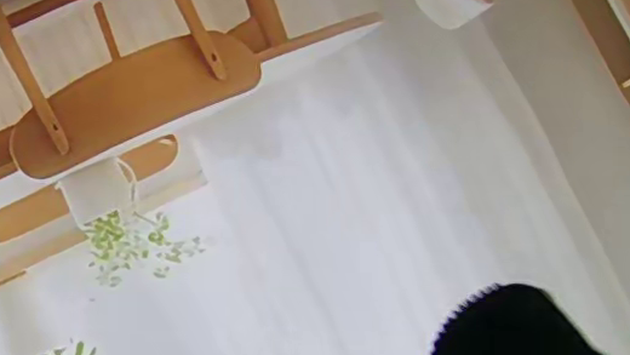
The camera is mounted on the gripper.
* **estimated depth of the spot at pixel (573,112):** 522 millimetres.
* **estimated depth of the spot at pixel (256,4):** 481 millimetres.
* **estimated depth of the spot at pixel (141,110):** 439 millimetres.
